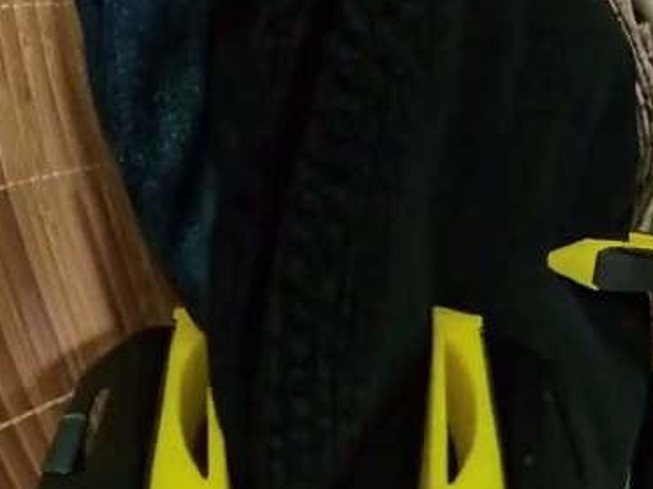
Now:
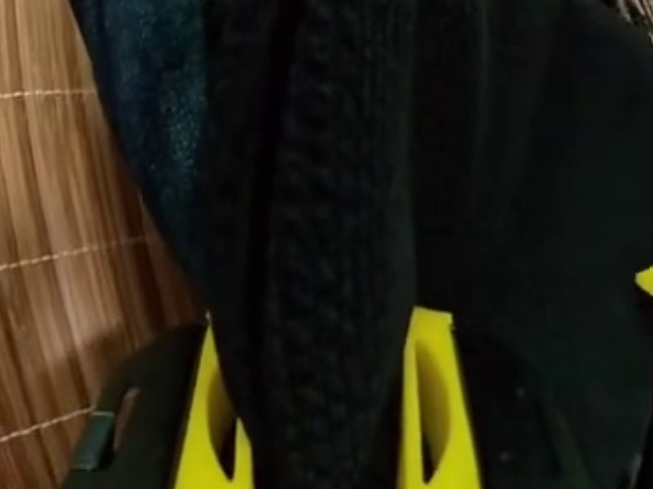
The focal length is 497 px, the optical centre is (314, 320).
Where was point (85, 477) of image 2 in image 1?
on the gripper
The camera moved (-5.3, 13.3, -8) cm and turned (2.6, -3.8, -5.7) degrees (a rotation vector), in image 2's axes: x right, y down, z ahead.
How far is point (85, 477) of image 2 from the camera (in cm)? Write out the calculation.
In image 1: it moves with the camera, so can't triangulate
Estimated depth ≈ 7.7 cm
